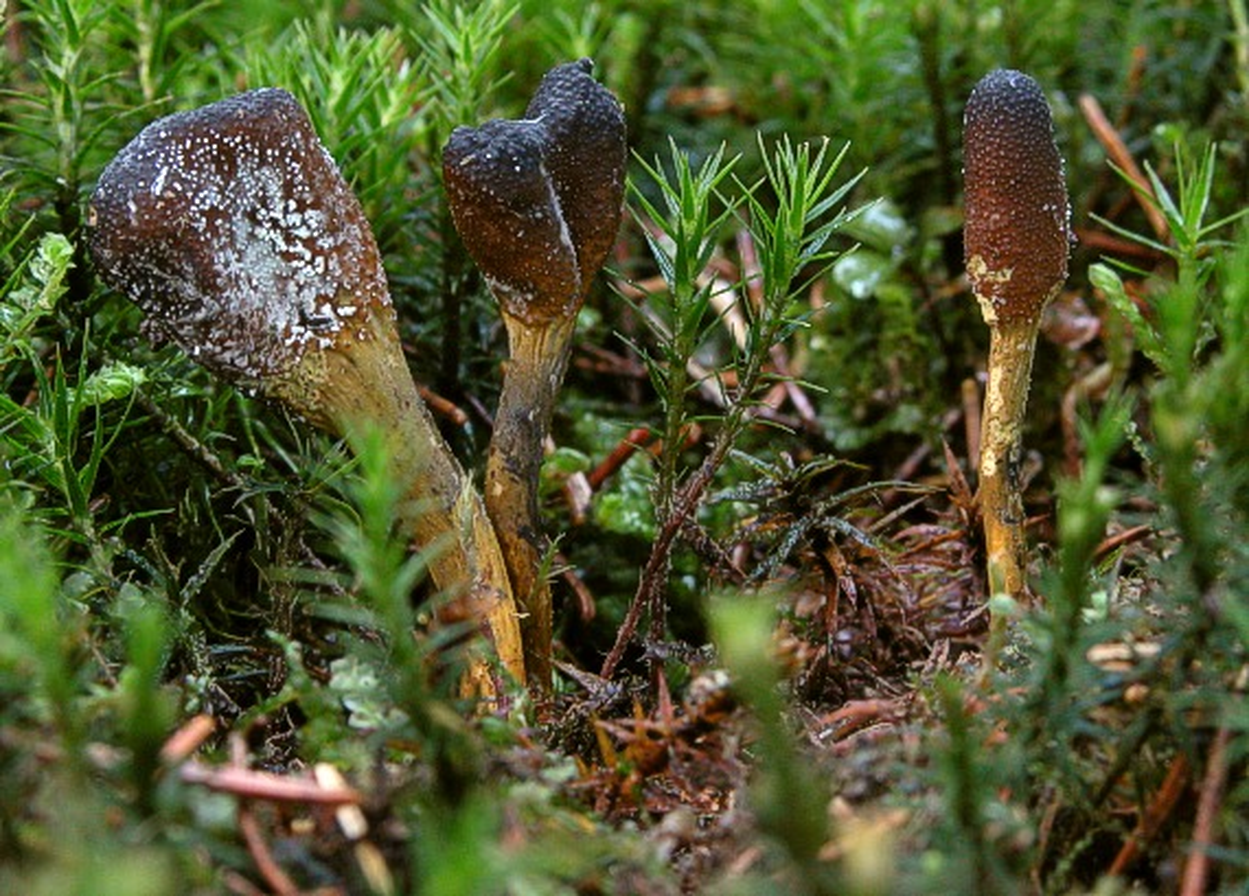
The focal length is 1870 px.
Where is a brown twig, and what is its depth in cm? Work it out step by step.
Pixel: (264, 785)
Opposite edges: (178, 772), (360, 800)
Span in the image = sqrt((360 - 178)^2 + (800 - 772)^2) = 184 px
Physical span ≈ 1.0 cm
Depth = focal length * physical span / span in the image = 1870 * 1.0 / 184 = 10.2 cm
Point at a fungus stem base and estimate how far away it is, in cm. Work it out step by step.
Pixel: (524, 476)
Opposite edges: (524, 323), (533, 682)
Span in the image = sqrt((533 - 524)^2 + (682 - 323)^2) = 359 px
Physical span ≈ 2.7 cm
Depth = focal length * physical span / span in the image = 1870 * 2.7 / 359 = 14.1 cm
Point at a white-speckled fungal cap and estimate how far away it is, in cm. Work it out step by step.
Pixel: (237, 237)
Opposite edges: (130, 143), (367, 338)
Span in the image = sqrt((367 - 130)^2 + (338 - 143)^2) = 307 px
Physical span ≈ 2.0 cm
Depth = focal length * physical span / span in the image = 1870 * 2.0 / 307 = 12.2 cm
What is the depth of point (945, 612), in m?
0.145
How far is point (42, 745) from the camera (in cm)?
10.1
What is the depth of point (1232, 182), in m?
0.181
